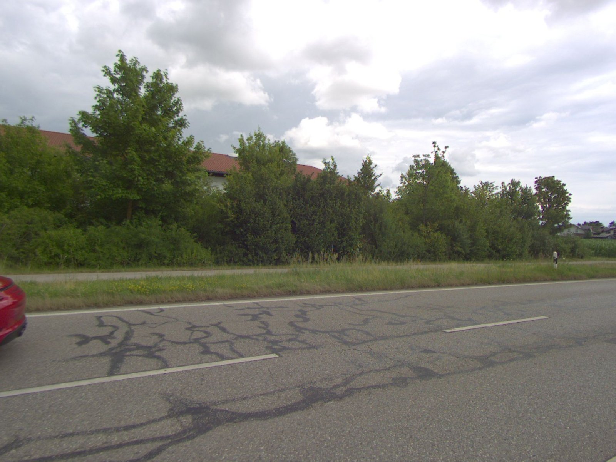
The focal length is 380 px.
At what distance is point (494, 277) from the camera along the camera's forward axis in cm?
1351

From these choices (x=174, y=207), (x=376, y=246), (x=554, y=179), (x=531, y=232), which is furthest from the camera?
(x=554, y=179)

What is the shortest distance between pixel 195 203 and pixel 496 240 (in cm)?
1968

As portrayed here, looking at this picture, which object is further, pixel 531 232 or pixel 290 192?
pixel 531 232

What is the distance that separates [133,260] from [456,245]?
18309mm

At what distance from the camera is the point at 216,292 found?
324 inches

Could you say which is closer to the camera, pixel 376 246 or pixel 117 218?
pixel 117 218

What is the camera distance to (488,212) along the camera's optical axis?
26.7 meters

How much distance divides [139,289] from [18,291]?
403cm

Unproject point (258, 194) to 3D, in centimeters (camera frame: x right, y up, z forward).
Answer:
(-233, 165, 1785)

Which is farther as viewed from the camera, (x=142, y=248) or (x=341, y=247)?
(x=341, y=247)

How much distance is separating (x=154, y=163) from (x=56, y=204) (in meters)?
5.65

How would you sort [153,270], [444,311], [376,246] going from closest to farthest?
[444,311] → [153,270] → [376,246]

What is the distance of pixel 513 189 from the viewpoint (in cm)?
2986

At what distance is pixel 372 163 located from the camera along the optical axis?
23183 millimetres

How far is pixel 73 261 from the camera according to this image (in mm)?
13473

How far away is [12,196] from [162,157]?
5725mm

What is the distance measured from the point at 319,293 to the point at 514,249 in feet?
72.7

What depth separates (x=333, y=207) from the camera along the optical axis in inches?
759

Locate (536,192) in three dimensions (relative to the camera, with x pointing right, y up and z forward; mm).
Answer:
(19497, 3155, 32950)

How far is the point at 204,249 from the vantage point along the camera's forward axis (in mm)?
16359

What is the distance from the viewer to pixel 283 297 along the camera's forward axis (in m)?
8.31

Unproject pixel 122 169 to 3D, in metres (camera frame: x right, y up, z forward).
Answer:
(-7.18, 2.30, 14.50)
